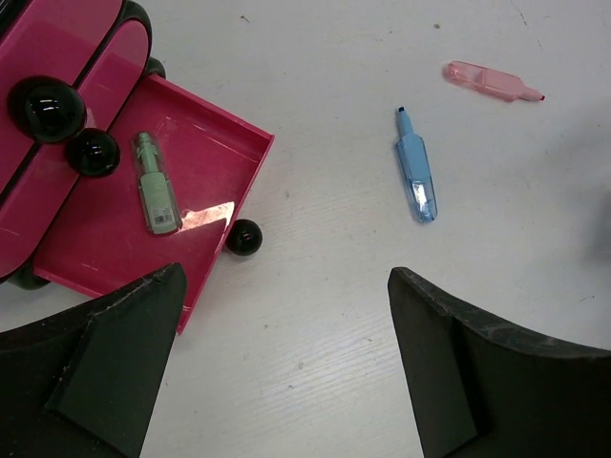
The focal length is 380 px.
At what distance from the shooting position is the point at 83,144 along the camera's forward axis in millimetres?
222

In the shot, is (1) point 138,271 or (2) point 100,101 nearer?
(2) point 100,101

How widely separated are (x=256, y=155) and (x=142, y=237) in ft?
0.384

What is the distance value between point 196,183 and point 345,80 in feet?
0.591

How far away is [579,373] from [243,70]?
14.17 inches

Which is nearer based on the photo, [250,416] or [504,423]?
[504,423]

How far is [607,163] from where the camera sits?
413 mm

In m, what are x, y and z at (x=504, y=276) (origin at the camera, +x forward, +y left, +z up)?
(0.370, -0.205, -0.044)

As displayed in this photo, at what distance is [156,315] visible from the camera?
4.88 inches

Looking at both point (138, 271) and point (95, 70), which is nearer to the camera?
point (95, 70)

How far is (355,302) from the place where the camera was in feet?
1.114

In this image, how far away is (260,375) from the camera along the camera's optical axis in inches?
12.44

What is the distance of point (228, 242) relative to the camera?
0.298 meters

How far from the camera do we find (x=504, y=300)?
367 millimetres

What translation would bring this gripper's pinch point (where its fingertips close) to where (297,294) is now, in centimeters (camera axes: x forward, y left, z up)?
(18.2, -0.4, -3.8)

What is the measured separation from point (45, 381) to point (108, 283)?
0.244 m

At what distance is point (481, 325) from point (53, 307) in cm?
31.8

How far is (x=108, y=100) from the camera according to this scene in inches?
9.46

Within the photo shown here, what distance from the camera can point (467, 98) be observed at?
15.45 inches

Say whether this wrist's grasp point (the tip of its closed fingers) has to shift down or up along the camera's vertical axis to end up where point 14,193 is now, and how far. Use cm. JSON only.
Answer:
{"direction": "up", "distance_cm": 3.8}

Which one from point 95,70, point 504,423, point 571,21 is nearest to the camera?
point 504,423

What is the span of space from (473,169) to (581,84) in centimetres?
18.3

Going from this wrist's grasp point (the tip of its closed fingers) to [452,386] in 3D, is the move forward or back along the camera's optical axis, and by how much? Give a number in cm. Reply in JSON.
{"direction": "back", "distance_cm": 6.1}

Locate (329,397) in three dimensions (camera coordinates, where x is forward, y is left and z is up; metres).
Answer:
(0.324, -0.027, -0.143)

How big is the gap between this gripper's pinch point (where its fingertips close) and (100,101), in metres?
0.175

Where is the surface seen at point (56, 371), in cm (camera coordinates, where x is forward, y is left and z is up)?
(7.4, 4.8, -2.8)

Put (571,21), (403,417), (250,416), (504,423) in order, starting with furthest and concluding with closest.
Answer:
1. (571,21)
2. (403,417)
3. (250,416)
4. (504,423)
